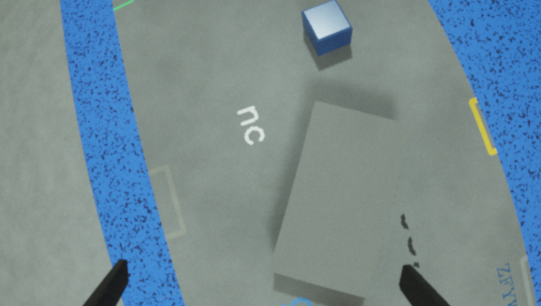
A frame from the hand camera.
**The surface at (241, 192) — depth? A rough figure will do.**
24 cm

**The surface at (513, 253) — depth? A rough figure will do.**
21 cm

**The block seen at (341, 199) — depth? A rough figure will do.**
20 cm

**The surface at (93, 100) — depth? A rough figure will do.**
27 cm

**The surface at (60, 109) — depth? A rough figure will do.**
107 cm

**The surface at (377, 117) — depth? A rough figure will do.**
21 cm

